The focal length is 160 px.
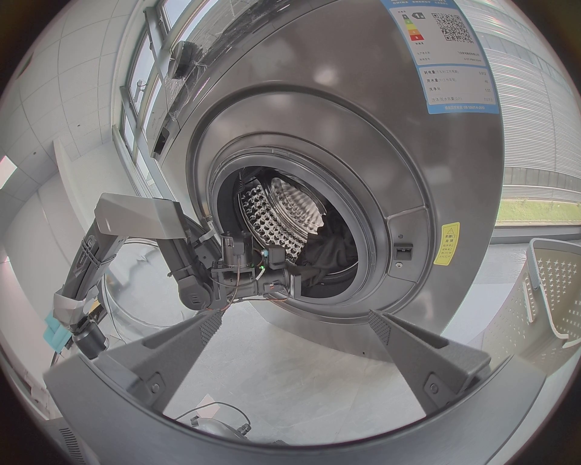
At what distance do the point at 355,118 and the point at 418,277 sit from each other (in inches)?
7.49

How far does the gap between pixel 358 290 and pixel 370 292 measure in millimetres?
19

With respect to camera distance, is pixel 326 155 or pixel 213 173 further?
pixel 213 173

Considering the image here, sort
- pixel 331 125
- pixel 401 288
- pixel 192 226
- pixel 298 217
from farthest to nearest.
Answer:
pixel 298 217 > pixel 192 226 > pixel 401 288 > pixel 331 125

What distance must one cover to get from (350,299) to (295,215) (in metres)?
0.359

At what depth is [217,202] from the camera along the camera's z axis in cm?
27.9

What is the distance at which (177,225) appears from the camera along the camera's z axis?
0.213 m

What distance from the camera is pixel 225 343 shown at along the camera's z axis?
614 millimetres

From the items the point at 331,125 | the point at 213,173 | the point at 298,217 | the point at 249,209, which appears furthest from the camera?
the point at 298,217

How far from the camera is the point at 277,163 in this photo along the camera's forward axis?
169mm

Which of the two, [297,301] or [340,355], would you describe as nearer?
[297,301]

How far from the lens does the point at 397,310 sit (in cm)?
20.5

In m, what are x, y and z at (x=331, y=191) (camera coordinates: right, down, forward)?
(0.042, -0.042, 0.156)

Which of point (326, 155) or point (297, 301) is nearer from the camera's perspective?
point (326, 155)

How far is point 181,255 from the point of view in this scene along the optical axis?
0.716ft

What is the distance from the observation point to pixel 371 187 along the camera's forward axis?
138mm

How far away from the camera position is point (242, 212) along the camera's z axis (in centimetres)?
38.4

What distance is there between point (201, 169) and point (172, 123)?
0.334 feet

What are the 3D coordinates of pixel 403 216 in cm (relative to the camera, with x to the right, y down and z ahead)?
(11.1, -1.6, 13.5)

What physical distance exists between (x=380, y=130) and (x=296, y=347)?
0.662 m

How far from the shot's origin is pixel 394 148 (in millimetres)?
104

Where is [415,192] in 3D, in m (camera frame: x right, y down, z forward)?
(0.110, -0.035, 0.115)

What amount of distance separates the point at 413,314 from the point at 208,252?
0.433 meters
